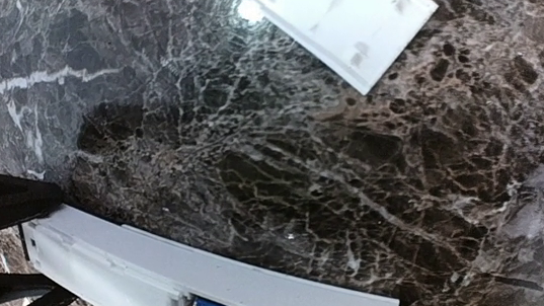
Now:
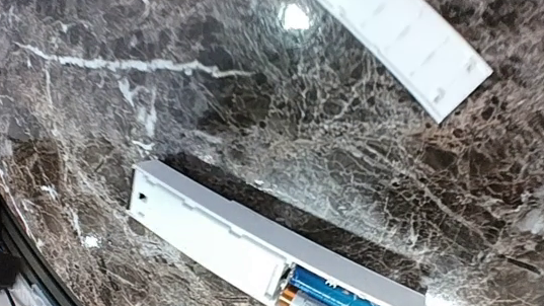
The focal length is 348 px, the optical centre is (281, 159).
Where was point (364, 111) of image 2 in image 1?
[256, 95]
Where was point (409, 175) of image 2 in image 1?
[334, 178]
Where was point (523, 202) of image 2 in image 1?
[510, 196]
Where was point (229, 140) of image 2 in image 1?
[110, 157]
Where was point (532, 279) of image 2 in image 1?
[532, 298]
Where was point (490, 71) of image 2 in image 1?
[434, 7]
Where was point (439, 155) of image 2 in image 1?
[373, 143]
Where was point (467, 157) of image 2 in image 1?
[417, 141]
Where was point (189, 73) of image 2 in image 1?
[62, 82]
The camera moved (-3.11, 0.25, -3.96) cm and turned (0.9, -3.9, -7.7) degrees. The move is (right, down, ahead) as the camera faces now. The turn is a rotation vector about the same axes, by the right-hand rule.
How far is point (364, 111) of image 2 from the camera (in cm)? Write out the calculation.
In image 1: (256, 95)
Lens distortion: small
Without the rotation = (256, 95) rotated by (-0.9, 3.9, 7.7) degrees = (288, 100)
Disparity in x = 288 - 364 = -76 px
Pixels from centre = 288 - 281 = 7 px
Depth = (focal length * move right - pixels from centre * move ahead) / disparity = (348 * (-3.11) - 7 * (-3.96)) / (-76) = (-1082.28 - (-27.72)) / (-76) = -1054.56 / (-76) = 13.9 cm
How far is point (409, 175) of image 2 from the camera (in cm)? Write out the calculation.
In image 1: (334, 178)
Lens distortion: too large to triangulate
Estimated depth ~ 13.1 cm
